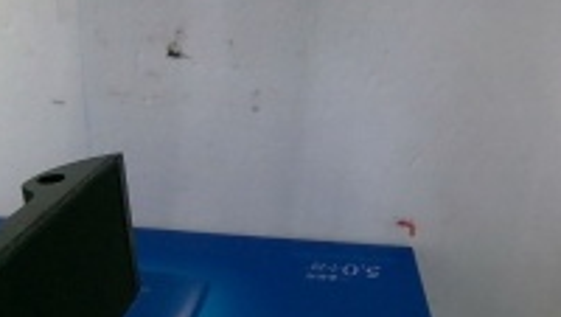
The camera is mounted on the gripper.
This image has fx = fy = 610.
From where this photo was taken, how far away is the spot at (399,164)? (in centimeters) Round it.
28 cm
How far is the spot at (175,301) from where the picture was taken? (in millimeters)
242 mm
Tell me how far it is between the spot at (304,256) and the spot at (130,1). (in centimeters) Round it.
13 cm
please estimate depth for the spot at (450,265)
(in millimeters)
298 mm
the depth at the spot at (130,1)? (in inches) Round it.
11 in
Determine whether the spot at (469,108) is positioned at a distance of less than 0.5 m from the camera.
Yes
